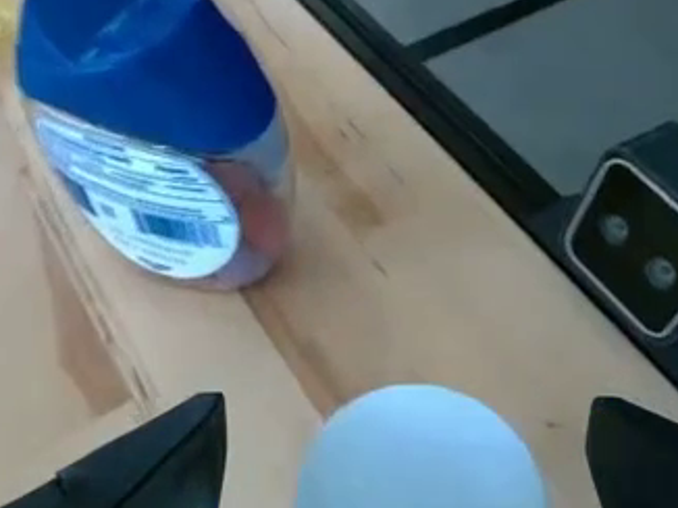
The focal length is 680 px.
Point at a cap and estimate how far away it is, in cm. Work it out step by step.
Location: (136, 59)
Edge pixels: (22, 12), (274, 97)
Size in pixels = √((274 − 22)² + (97 − 12)²) = 266 px
Actual size ≈ 6.1 cm
Distance from the camera = focal length × actual size / size in pixels = 680 × 6.1 / 266 = 15.6 cm
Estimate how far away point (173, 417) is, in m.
0.095
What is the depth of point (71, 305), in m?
0.223
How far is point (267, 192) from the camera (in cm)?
18.5
